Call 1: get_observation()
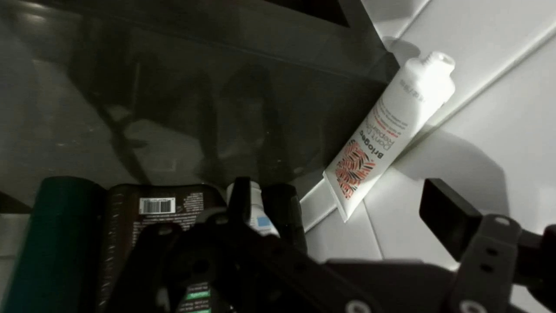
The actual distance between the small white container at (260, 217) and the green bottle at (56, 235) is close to 13 centimeters.
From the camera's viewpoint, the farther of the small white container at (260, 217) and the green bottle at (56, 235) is the small white container.
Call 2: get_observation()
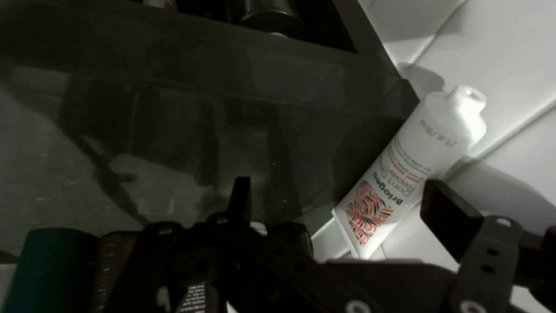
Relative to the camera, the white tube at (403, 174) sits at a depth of 16 centimeters.
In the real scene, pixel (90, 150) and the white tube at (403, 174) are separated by 15 centimeters, point to point.
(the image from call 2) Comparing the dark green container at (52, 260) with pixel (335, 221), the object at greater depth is pixel (335, 221).
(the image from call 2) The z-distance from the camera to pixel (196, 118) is 14 centimeters.
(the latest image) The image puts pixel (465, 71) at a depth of 16 centimeters.
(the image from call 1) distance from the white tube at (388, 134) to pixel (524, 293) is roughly 9 centimeters
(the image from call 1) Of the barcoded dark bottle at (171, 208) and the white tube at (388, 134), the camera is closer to the white tube.
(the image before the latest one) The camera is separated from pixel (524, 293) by 13 centimeters.
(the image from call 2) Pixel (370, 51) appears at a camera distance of 20 centimeters.
